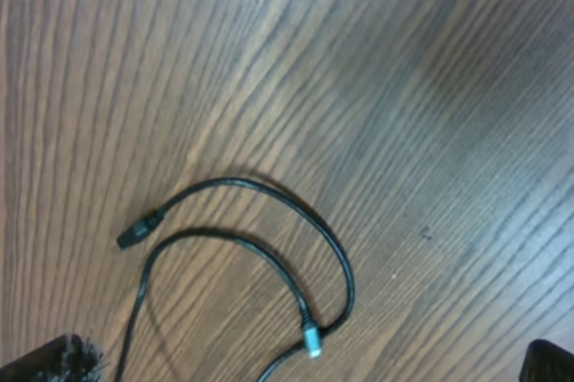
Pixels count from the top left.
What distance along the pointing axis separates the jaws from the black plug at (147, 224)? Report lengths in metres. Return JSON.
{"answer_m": 0.175}

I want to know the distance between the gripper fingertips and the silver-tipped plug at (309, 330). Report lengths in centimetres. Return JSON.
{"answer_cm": 20.4}

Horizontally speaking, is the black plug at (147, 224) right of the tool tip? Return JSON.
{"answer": false}

